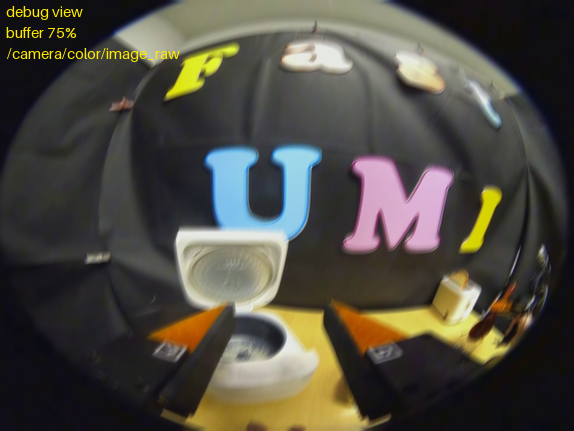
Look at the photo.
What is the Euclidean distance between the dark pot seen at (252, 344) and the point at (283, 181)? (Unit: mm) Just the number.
531
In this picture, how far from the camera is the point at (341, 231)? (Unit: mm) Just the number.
530
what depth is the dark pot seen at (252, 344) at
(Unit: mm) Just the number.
413
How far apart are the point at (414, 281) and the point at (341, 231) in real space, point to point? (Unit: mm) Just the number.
384
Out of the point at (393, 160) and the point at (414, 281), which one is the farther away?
point at (414, 281)
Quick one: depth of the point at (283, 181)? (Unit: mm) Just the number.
516
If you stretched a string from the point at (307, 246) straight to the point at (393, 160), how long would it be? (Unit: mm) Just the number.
383
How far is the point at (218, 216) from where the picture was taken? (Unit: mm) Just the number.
558
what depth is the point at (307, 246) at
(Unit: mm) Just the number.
554
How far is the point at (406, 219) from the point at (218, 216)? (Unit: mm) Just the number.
572
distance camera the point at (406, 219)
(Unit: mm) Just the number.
491
